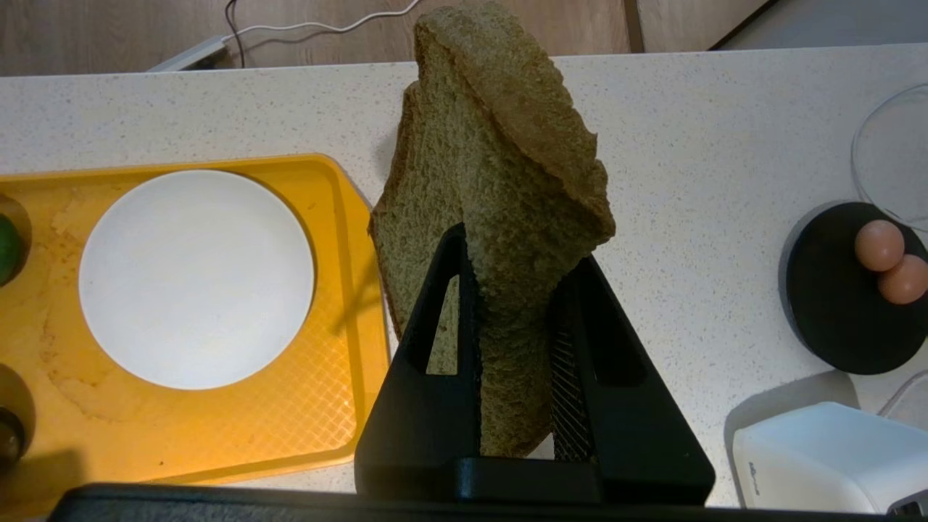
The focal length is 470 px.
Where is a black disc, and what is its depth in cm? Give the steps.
Position in the image: (841, 319)
Endpoints: (852, 201), (852, 374)
Span in the image = 374 - 201 = 173 px
True span ≈ 19.5 cm
Distance = focal length * true span / span in the image = 470 * 19.5 / 173 = 53.0 cm
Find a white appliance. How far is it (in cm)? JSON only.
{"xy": [819, 457], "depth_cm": 39.7}
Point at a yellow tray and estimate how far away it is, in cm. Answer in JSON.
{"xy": [217, 428], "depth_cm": 43.6}
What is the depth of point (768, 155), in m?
0.524
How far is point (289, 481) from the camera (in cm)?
43.0
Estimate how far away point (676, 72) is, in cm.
52.9
